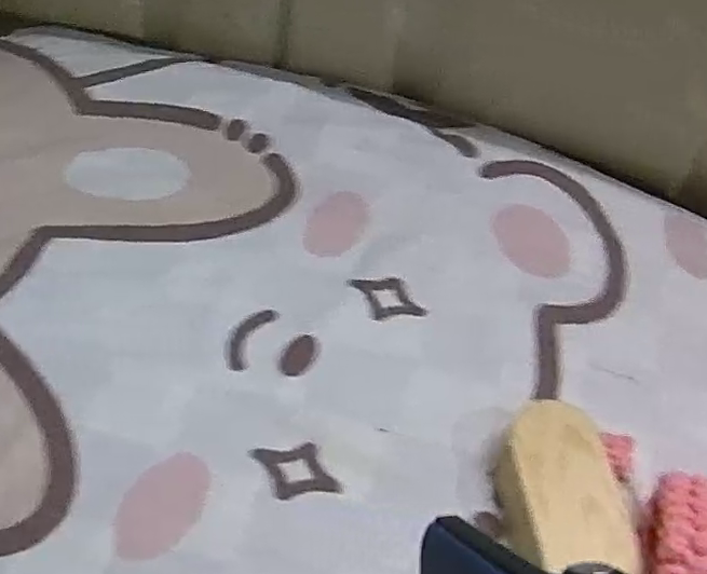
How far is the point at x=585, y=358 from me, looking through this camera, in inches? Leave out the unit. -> 14.9
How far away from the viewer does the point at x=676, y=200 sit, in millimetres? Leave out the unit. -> 470
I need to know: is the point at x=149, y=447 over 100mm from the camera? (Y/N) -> Y
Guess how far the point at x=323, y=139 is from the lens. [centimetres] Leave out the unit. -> 44.3
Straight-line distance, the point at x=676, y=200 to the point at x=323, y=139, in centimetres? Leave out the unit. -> 22.1
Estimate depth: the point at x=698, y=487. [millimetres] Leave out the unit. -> 295
